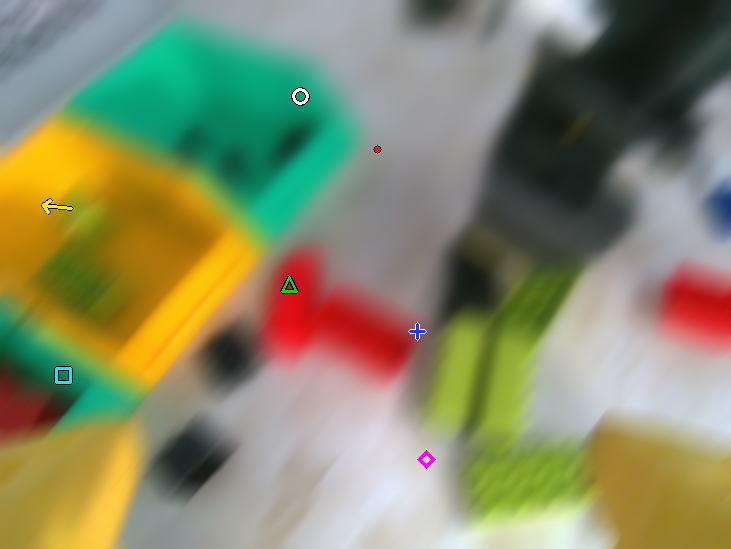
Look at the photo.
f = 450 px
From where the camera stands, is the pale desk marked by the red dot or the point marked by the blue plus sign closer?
point marked by the blue plus sign
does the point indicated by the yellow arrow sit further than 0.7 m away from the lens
no
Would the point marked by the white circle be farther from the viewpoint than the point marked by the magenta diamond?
yes
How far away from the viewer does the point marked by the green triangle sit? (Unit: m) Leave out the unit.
0.293
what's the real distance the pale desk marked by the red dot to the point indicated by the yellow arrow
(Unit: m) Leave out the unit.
0.265
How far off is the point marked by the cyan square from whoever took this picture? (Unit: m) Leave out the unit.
0.300
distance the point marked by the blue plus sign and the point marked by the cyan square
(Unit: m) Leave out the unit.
0.239
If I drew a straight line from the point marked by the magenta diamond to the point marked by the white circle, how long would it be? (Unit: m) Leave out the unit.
0.272
